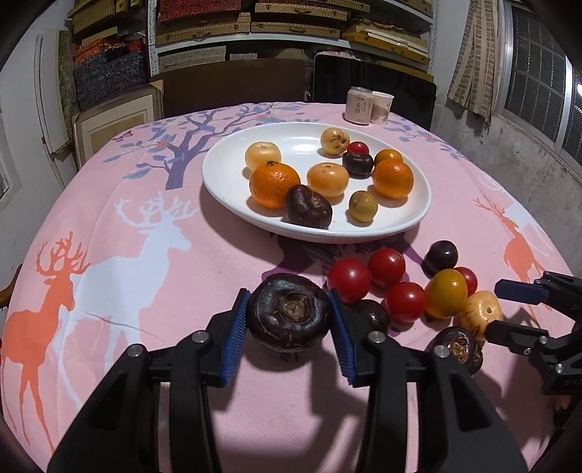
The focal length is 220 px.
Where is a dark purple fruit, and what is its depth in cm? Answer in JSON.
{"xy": [289, 318], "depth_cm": 10.1}
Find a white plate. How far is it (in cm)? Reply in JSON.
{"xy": [233, 175], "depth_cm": 24.3}
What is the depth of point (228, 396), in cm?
10.1
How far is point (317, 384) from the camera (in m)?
0.110
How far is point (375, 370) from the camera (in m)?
0.062
